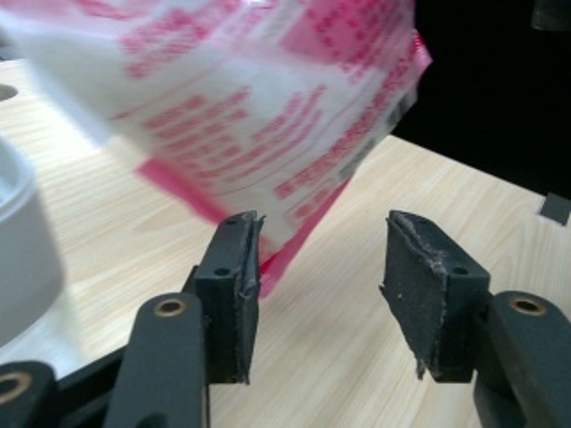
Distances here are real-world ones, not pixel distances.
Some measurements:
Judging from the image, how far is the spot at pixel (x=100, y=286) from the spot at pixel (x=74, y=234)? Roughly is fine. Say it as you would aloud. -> forty-eight millimetres
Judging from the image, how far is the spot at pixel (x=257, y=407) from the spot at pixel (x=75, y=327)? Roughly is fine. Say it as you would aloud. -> ninety-three millimetres
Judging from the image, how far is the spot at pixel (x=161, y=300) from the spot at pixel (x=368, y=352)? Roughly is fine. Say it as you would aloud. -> one hundred forty-six millimetres
